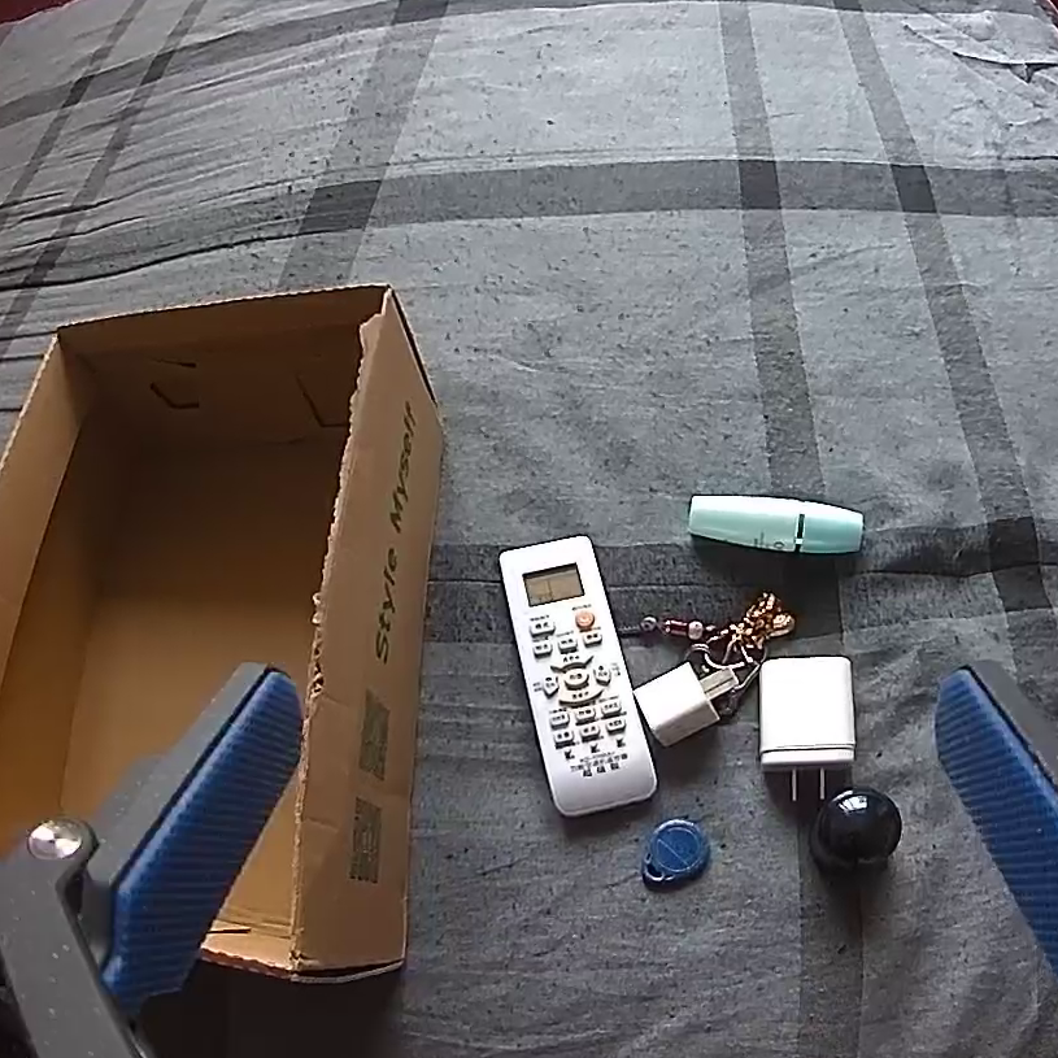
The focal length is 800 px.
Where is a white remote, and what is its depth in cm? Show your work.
Pixel: (591, 739)
Edges: (526, 689), (623, 662)
Apparent size = sqrt((623 - 526)**2 + (689 - 662)**2) = 101 px
Physical size ~ 4.7 cm
Depth = focal length * physical size / apparent size = 800 * 4.7 / 101 = 37.2 cm
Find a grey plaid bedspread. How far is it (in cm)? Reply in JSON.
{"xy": [771, 194], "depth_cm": 54.1}
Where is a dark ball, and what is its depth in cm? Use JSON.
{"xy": [858, 826], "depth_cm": 29.4}
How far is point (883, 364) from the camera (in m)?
0.458
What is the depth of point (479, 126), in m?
0.596
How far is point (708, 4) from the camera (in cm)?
68.0
